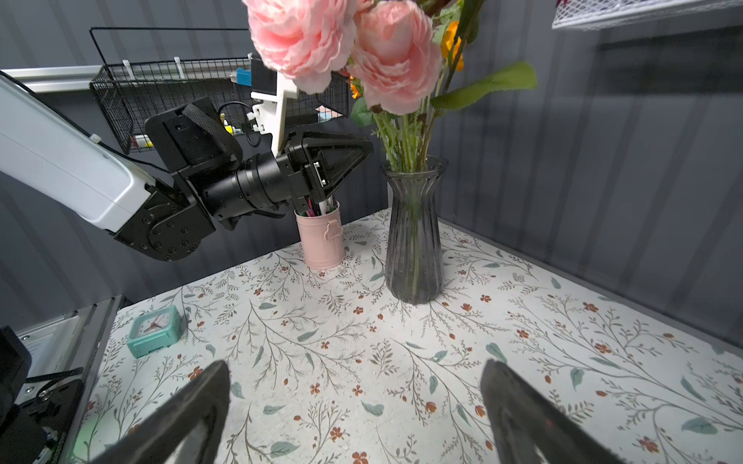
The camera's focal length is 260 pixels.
Towing the pink flower located at 303,34 and the vase away from the lens together, is the pink flower located at 303,34 the trailing one?
Yes
A laser rangefinder at the camera fires one pulse that strikes both the pink flower located at 303,34 and the vase. Does the reflection off the pink flower located at 303,34 come back earlier?
Yes
